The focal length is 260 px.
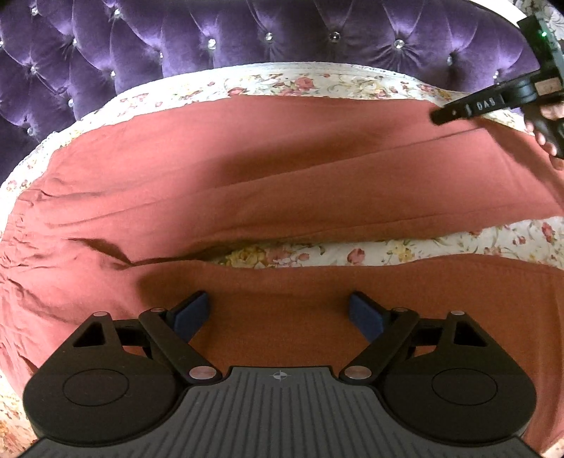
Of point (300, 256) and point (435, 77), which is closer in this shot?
point (300, 256)

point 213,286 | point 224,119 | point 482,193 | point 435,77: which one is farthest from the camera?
point 435,77

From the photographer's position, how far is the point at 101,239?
0.161m

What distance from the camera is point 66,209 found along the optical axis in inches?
7.40

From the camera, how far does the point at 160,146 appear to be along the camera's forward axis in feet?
0.767

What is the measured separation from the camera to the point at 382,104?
24.9cm

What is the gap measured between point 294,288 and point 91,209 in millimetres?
184

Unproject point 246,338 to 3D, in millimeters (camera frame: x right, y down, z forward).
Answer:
(-18, 55, 136)

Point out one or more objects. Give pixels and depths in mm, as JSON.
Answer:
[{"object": "purple tufted headboard", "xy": [246, 31], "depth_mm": 311}, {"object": "flowered bedsheet", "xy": [303, 83], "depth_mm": 294}, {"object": "pants", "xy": [267, 165], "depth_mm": 204}]

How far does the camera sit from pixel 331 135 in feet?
0.710

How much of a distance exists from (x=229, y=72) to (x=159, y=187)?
0.797ft

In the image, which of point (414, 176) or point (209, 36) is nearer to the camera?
point (414, 176)

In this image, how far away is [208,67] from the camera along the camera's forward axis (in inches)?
13.94

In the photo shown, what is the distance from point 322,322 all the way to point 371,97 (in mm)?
268

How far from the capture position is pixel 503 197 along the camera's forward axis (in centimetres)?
18.6

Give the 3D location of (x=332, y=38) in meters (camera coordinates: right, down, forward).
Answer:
(0.078, -0.289, 0.299)

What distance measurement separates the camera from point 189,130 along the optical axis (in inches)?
9.58

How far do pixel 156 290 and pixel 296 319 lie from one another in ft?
0.259
